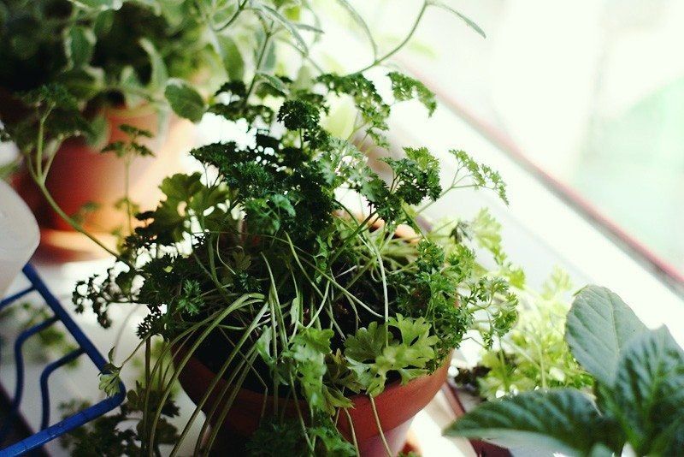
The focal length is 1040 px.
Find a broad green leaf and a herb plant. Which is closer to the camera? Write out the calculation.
Broad green leaf: at (600, 330), depth ≈ 56.6 cm
Herb plant: at (528, 333), depth ≈ 69.8 cm
Depths: 56.6 < 69.8
Answer: broad green leaf
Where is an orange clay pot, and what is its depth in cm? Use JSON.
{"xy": [105, 181], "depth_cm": 86.5}
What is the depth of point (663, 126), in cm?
81.7
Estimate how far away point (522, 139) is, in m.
0.913
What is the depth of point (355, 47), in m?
0.976
